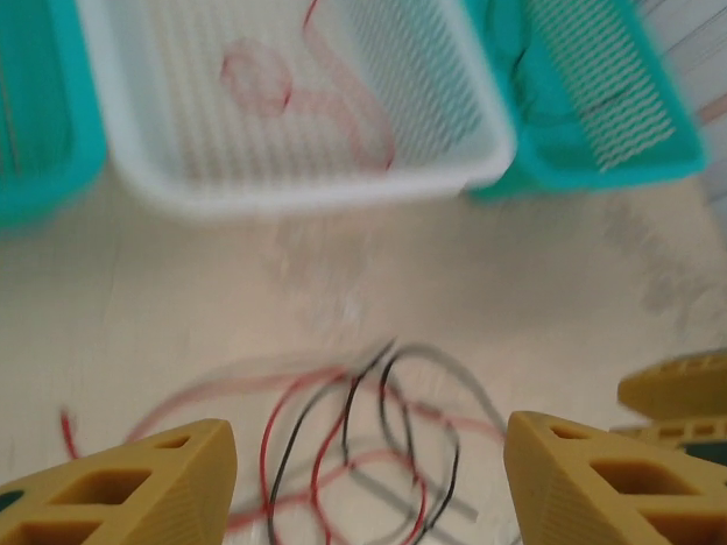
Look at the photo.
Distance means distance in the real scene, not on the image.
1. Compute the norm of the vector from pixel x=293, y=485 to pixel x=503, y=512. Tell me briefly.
The distance is about 173 mm.
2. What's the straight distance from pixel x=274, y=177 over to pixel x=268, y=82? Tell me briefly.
The distance is about 91 mm.
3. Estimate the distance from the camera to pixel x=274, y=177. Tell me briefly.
Around 357 mm.
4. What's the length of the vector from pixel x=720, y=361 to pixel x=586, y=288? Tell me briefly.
I get 241 mm.
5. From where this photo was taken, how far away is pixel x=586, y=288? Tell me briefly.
473 mm from the camera.
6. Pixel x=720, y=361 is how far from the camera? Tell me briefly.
Roughly 239 mm from the viewpoint.
